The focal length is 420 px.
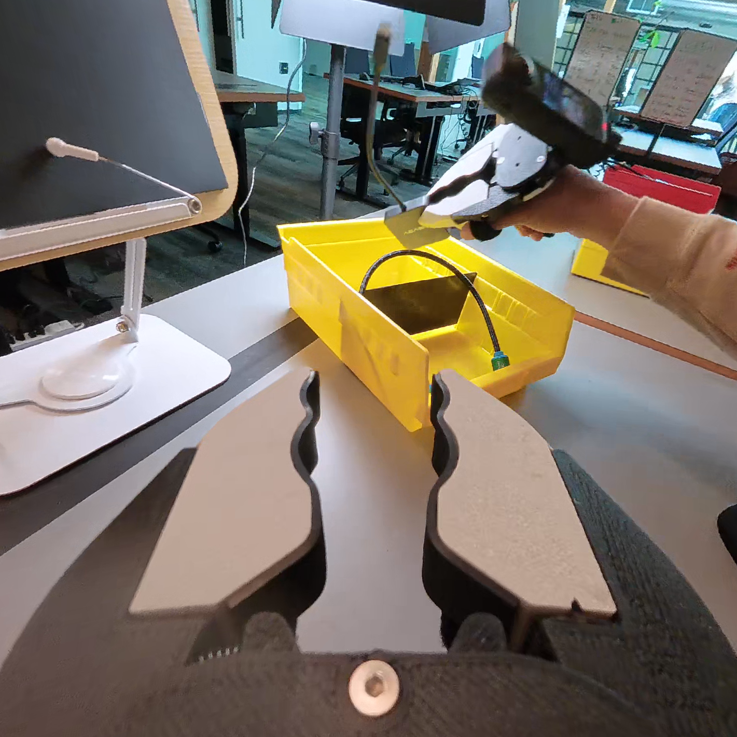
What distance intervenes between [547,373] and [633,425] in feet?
0.382

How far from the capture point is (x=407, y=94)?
9.548 feet

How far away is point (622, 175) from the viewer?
3.948 feet

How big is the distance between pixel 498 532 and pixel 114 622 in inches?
2.42

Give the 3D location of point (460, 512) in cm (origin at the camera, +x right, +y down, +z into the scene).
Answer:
(1.7, 2.7, 7.6)

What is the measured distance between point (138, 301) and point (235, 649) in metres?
0.423

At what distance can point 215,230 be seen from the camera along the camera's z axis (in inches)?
100.31

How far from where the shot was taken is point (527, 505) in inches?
3.02

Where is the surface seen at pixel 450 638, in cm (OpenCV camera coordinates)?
(5.4, 17.7, 25.6)

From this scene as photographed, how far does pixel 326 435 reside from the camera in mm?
388

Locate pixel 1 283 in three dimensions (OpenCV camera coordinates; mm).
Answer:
(-1401, -310, 1670)

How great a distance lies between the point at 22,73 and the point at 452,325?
1.517ft

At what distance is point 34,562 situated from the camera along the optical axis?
0.264 metres

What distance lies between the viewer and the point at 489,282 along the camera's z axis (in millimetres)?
520

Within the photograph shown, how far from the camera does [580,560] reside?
0.066m

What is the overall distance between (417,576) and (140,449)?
24.6cm

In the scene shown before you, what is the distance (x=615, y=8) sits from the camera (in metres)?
5.270
